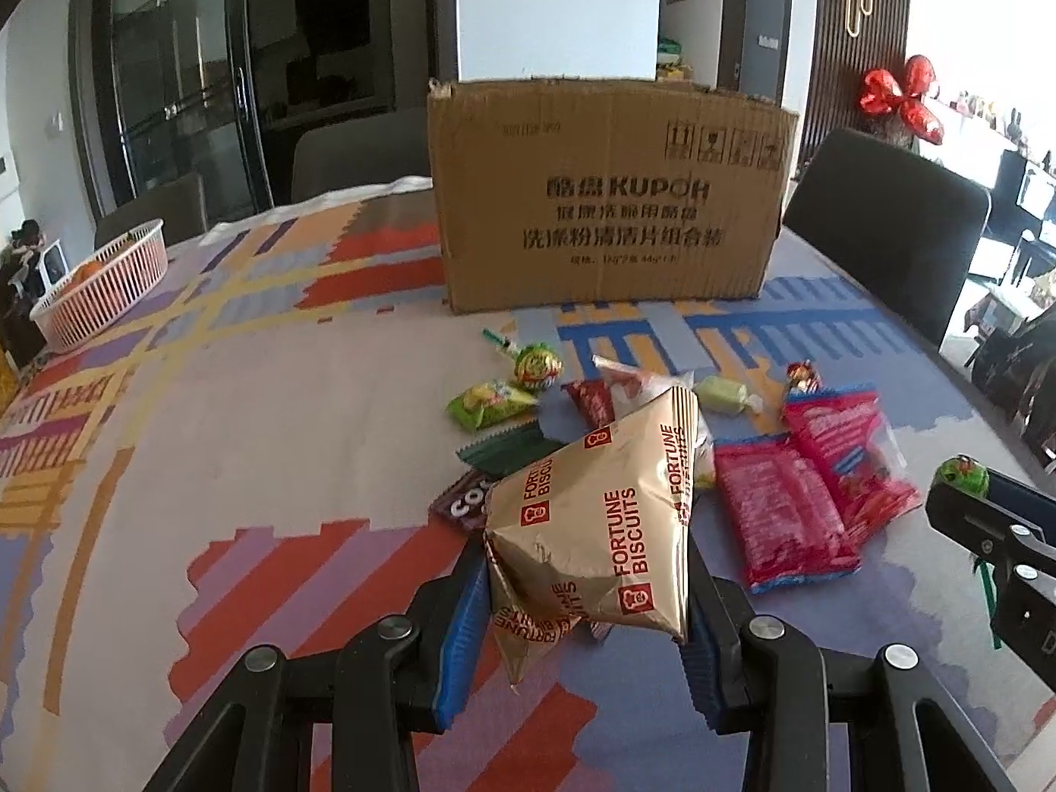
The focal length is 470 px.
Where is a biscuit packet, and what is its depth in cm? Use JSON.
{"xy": [586, 534], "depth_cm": 9.9}
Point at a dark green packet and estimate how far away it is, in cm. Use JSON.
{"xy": [506, 452], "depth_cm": 19.5}
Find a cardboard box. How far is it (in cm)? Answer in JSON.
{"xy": [574, 191], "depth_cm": 25.6}
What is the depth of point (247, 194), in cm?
121.9
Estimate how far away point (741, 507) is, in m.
0.183
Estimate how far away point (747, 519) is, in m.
0.179
